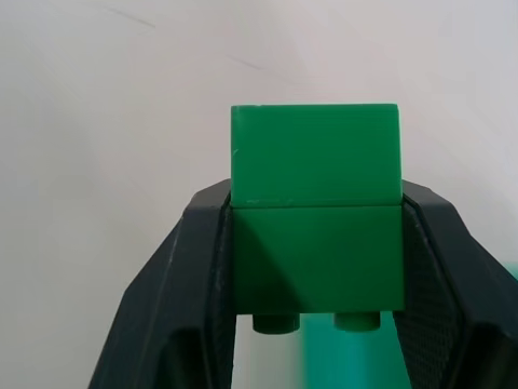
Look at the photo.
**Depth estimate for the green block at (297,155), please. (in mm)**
80

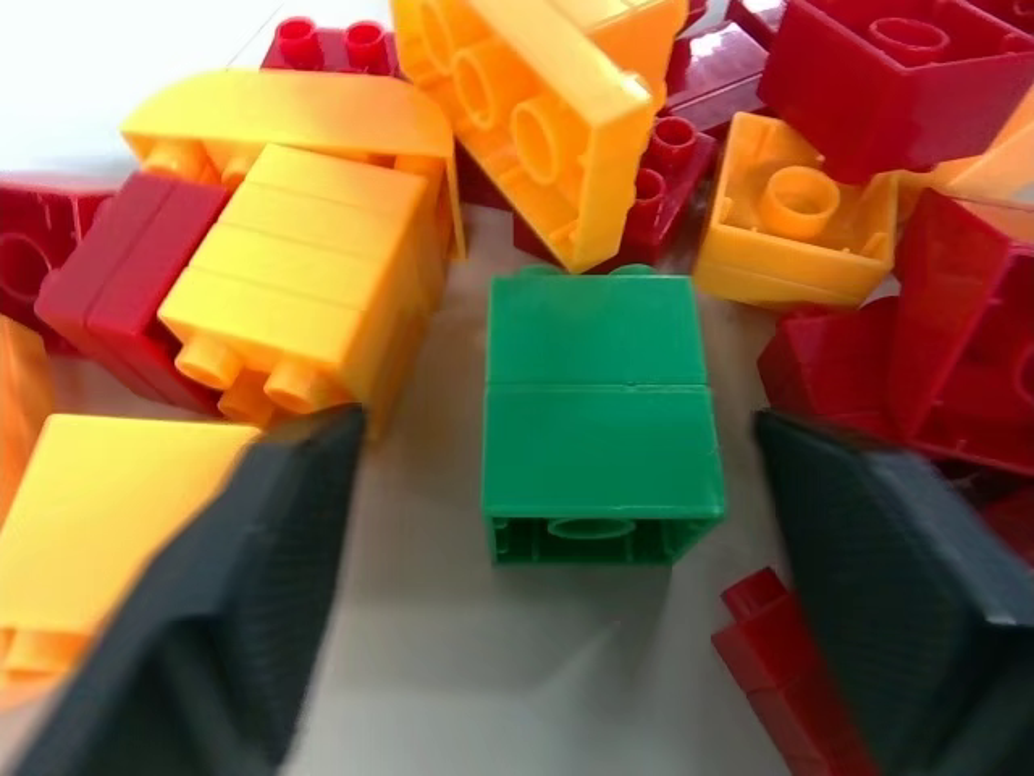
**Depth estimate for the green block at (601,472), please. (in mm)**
86

